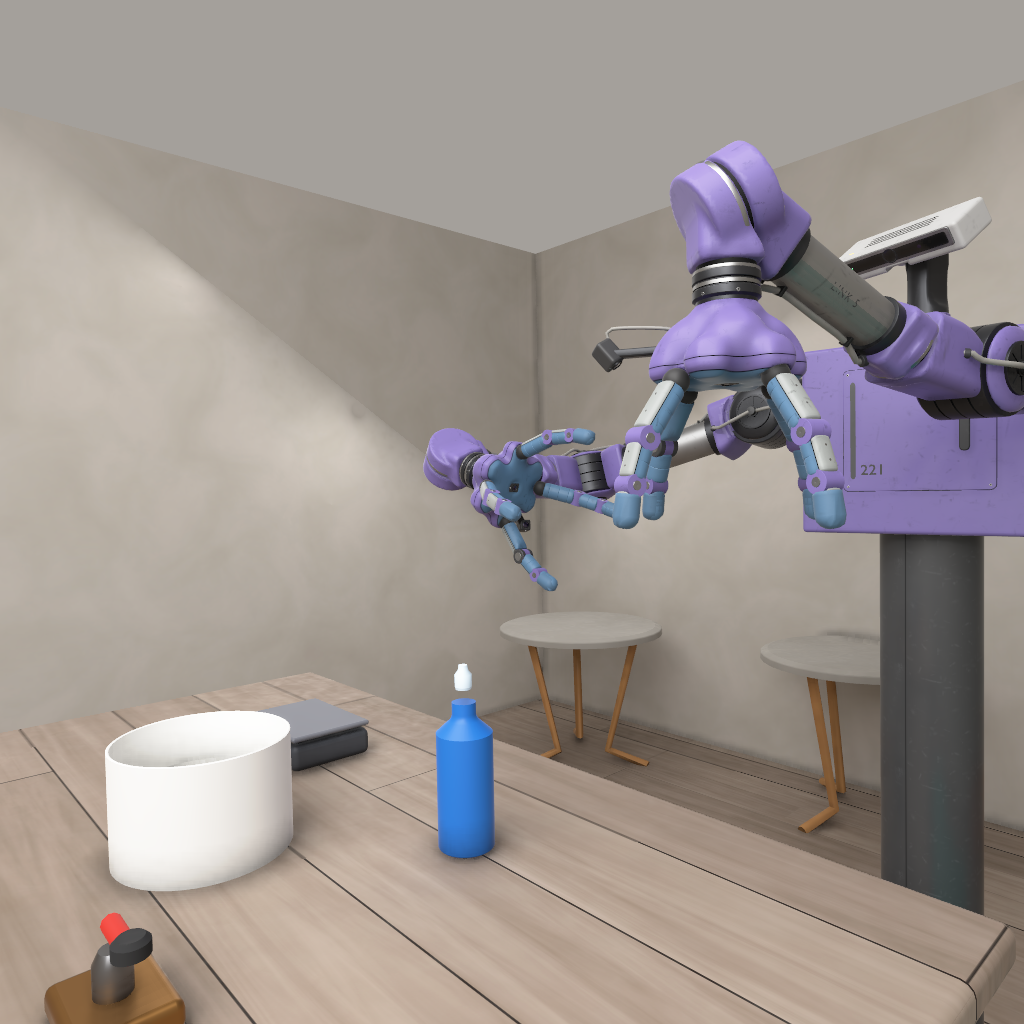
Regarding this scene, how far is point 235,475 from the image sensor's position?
3016mm

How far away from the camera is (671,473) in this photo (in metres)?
3.516

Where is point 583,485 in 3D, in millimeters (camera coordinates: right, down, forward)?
(144, -53, 1492)

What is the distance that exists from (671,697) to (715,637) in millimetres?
406

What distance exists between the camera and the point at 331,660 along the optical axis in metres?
3.315

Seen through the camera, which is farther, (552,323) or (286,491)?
(552,323)

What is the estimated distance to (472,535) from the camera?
3.853 m

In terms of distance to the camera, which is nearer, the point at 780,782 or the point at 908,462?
the point at 908,462

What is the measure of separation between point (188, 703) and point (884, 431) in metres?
1.364

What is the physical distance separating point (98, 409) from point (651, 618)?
253.9 cm

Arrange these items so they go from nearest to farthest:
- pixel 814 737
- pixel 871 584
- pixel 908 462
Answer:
1. pixel 908 462
2. pixel 871 584
3. pixel 814 737

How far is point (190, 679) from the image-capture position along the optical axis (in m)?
2.905

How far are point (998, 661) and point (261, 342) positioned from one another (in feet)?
9.911

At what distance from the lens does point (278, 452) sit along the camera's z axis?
3.138 m

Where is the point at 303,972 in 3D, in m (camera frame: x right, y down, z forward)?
(-0.181, 0.399, 0.642)

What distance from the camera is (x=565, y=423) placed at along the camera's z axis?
401.4 centimetres

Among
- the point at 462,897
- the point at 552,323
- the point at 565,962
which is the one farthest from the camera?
the point at 552,323

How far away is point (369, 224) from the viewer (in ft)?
11.229

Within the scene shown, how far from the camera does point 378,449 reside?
3467mm

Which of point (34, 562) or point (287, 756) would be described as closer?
point (287, 756)

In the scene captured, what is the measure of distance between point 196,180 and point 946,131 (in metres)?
2.776

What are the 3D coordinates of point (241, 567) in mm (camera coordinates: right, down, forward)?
(-1108, 227, 3036)

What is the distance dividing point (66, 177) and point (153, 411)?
2.773 ft
